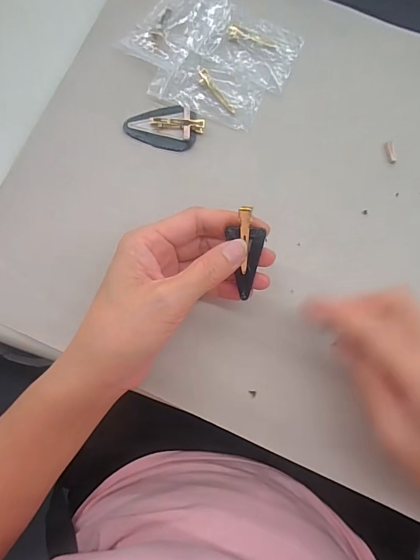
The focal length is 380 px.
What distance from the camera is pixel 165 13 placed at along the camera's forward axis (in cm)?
33.4

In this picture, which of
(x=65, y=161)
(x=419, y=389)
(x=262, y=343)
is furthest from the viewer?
(x=65, y=161)

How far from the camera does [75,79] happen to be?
323 mm

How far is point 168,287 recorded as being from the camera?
0.215 m

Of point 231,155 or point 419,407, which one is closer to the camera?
point 419,407

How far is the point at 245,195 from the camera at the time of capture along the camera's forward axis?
0.310 meters

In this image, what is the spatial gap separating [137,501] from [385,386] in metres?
0.265

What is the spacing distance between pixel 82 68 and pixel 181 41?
0.286ft

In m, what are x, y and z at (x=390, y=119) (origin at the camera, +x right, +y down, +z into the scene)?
(0.149, -0.133, 0.317)

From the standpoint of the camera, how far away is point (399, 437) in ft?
0.716

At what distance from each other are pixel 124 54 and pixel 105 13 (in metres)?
0.044

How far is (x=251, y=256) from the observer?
0.248 meters

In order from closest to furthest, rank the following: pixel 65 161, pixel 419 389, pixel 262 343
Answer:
1. pixel 419 389
2. pixel 262 343
3. pixel 65 161

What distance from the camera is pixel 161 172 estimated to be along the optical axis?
311 millimetres

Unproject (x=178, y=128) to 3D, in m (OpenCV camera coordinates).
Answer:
(-0.026, -0.124, 0.314)

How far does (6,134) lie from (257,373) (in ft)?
0.934

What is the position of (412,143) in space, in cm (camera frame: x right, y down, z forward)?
(16.6, -11.2, 31.5)

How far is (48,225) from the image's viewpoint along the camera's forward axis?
0.985 ft

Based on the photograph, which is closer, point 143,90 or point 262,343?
point 262,343

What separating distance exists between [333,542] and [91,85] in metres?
0.456

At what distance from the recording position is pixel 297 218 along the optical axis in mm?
307

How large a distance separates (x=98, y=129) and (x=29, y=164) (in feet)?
0.204

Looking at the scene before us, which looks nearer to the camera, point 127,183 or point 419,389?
point 419,389
